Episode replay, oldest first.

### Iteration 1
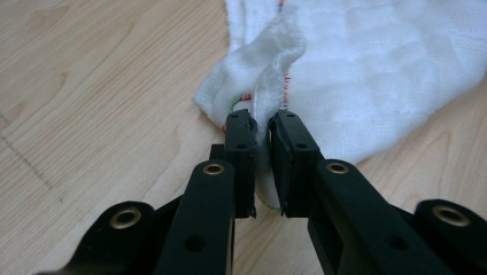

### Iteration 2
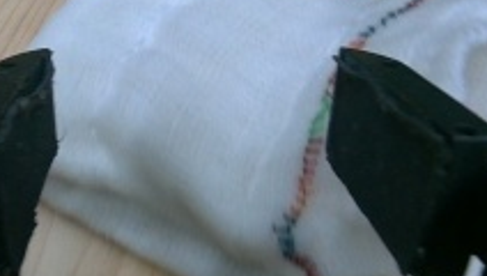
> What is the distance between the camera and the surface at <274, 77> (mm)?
136 mm
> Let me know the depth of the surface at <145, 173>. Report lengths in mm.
129 mm
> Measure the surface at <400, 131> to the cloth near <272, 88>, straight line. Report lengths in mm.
55 mm
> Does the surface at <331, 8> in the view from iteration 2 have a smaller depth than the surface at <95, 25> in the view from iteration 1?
yes
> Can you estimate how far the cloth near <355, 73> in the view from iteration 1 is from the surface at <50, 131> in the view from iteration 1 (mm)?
184 mm
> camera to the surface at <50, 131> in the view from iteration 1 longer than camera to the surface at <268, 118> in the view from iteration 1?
yes
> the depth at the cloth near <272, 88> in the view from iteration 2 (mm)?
135 mm
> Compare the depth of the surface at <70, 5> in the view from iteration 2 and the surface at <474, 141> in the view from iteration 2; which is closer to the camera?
the surface at <474, 141> in the view from iteration 2
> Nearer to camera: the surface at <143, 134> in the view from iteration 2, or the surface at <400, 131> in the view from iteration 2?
the surface at <400, 131> in the view from iteration 2
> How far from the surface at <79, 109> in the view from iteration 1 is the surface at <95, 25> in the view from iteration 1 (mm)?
81 mm
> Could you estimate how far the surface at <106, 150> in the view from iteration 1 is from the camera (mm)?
147 mm
